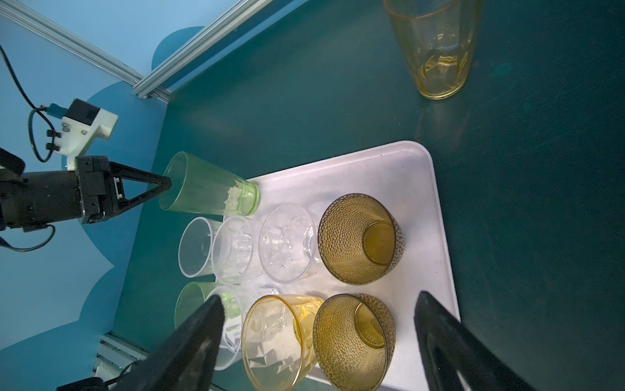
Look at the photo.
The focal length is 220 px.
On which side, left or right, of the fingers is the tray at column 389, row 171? right
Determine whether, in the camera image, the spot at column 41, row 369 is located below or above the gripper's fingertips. below
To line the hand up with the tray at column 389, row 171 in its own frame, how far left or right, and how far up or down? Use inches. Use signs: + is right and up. (4.1, -1.2)
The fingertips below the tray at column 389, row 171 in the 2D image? yes
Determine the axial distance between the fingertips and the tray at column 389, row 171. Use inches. 8.5
